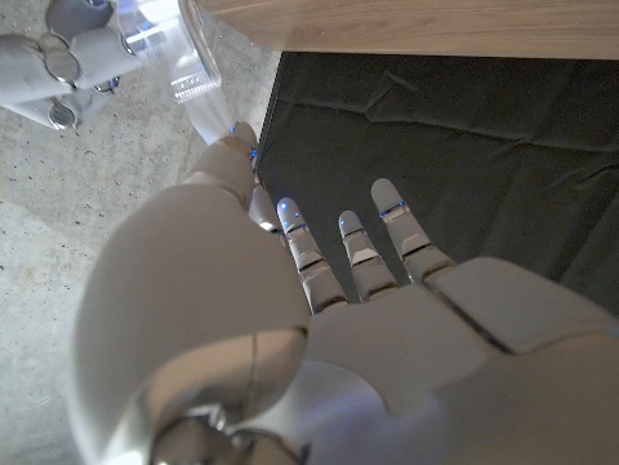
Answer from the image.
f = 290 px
> Tell me the distance from the viewpoint to the surface at x=582, y=40.
roughly 32.4 centimetres
> What's the distance from my viewpoint to the surface at x=440, y=18?
roughly 38.4 centimetres
> Find the real distance, not the image one, between the surface at x=517, y=217 and the surface at x=30, y=332.
roughly 115.9 centimetres
> depth from camera for the surface at x=161, y=376
roughly 4.1 centimetres
> Which would the camera see as farther away: the surface at x=30, y=332 or the surface at x=517, y=217?
the surface at x=30, y=332
> Compare the depth of the surface at x=188, y=153 and the surface at x=577, y=30. Which is farther?
the surface at x=188, y=153
